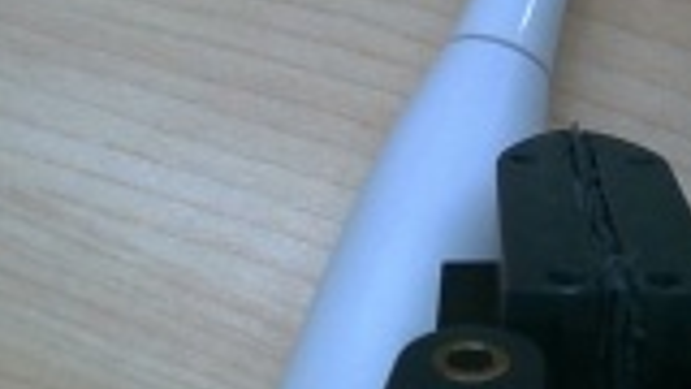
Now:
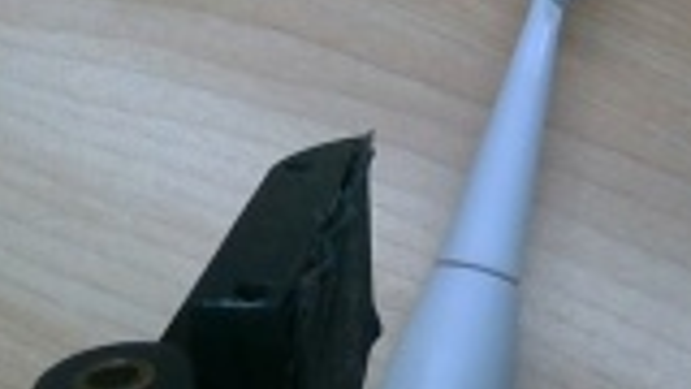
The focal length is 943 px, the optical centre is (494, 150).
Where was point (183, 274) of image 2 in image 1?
[130, 104]
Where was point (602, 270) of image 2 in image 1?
[630, 72]
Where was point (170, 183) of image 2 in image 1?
[120, 11]
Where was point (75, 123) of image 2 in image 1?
out of view
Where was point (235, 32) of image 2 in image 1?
out of view
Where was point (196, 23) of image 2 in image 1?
out of view
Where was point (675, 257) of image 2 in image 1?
out of view
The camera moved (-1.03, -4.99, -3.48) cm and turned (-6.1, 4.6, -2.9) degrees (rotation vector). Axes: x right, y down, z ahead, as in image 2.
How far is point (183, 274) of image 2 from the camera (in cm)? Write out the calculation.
In image 1: (130, 104)
Lens distortion: small
Without the rotation = (130, 104) rotated by (6.1, -4.6, 2.9) degrees = (40, -22)
Parallax in y = -22 − 274 = -296 px
Pixels from centre = -22 − 150 = -172 px
Depth = (focal length × move down − pixels from centre × move ahead) / parallax = (943 × (-4.99) − (-172) × (-3.48)) / (-296) = (-4705.57 − 598.56) / (-296) = -5304.13 / (-296) = 17.9 cm
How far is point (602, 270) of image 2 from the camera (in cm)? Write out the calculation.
In image 1: (630, 72)
Lens distortion: small
Without the rotation = (630, 72) rotated by (6.1, -4.6, 2.9) degrees = (561, -24)
Parallax in y = -24 − 270 = -294 px
Pixels from centre = -24 − 150 = -174 px
Depth = (focal length × move down − pixels from centre × move ahead) / parallax = (943 × (-4.99) − (-174) × (-3.48)) / (-294) = (-4705.57 − 605.52) / (-294) = -5311.09 / (-294) = 18.1 cm
